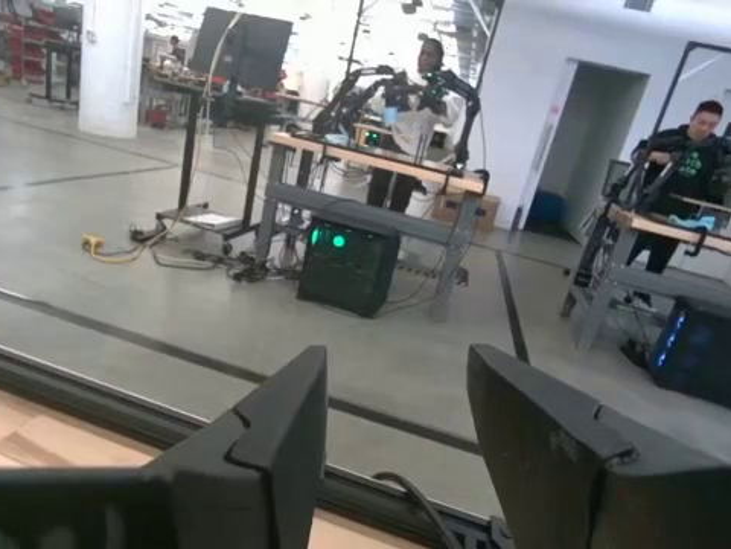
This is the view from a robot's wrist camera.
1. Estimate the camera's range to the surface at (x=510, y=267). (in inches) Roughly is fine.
around 172 inches
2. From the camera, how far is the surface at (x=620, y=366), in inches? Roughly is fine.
around 112 inches
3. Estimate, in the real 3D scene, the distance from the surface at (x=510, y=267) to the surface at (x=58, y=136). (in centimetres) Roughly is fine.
around 473 centimetres
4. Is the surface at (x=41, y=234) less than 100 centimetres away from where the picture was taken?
nope
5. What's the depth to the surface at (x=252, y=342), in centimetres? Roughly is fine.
around 219 centimetres
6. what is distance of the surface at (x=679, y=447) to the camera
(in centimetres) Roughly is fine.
around 6 centimetres
